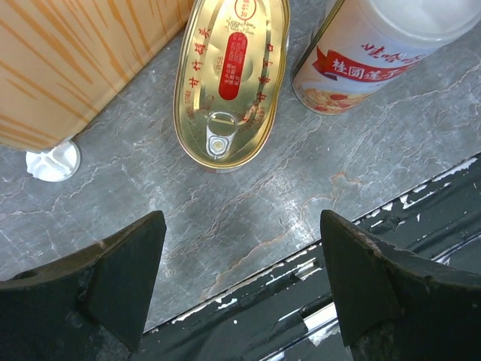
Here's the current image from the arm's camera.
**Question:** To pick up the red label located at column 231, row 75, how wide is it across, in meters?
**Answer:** 0.013m.

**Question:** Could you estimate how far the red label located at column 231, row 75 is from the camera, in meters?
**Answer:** 0.202m.

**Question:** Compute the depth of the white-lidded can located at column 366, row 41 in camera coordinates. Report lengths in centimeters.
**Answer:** 14.7cm.

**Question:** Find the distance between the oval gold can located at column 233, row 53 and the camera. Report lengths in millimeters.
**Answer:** 204mm.

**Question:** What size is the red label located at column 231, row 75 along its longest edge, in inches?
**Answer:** 2.0in.

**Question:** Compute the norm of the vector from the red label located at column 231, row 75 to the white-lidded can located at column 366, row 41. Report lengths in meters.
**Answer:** 0.090m.

